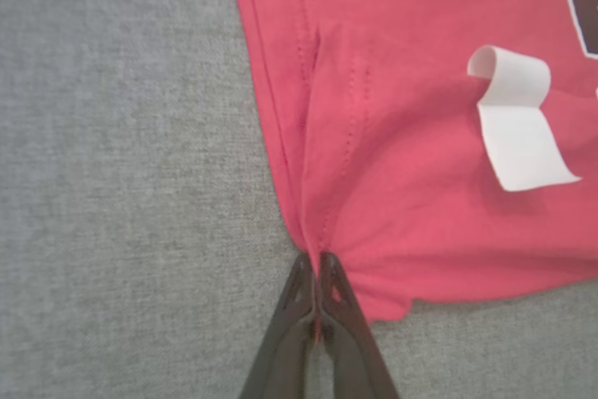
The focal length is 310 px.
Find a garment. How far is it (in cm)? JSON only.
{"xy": [393, 200], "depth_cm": 10.1}
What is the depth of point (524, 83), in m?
0.102
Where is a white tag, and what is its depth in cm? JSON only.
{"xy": [530, 167], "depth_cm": 10.1}
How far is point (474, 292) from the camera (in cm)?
10.8
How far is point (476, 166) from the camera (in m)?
0.106
